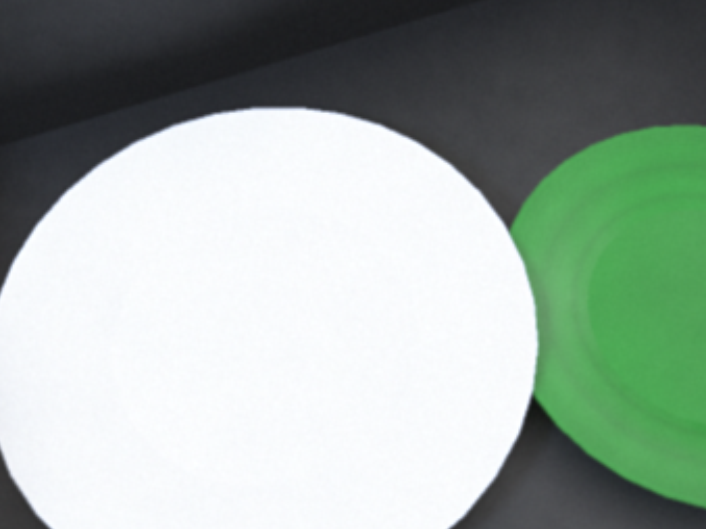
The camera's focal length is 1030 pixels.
- Distance of pixel (355, 150) from camera < 90 cm? (yes/no)
- yes
- Report the depth value at pixel (178, 409). Report lengths in cm. Use a full sentence.
- The range from the camera to pixel (178, 409) is 48.3 cm.
- Measure pixel (398, 103) to pixel (325, 117), straight line. Report lengths in cm. Use a full sentence.
- Measured point to point, pixel (398, 103) and pixel (325, 117) are 5.2 cm apart.
- Report the depth value at pixel (361, 123). Report lengths in cm. Use a full sentence.
- From the look of it, pixel (361, 123) is 54.5 cm from the camera.
- what depth is pixel (398, 103) at
Report lengths in cm. Use a full sentence.
- Relative to the camera, pixel (398, 103) sits at a depth of 57.8 cm.
- Depth to pixel (19, 92), please. Report lengths in cm. Use a full sentence.
- In this image, the depth of pixel (19, 92) is roughly 54.3 cm.
- So how far is pixel (355, 150) from pixel (96, 84)? Report lengths in cm. Use a full sentence.
- The estimated distance from pixel (96, 84) to pixel (355, 150) is 14.6 cm.
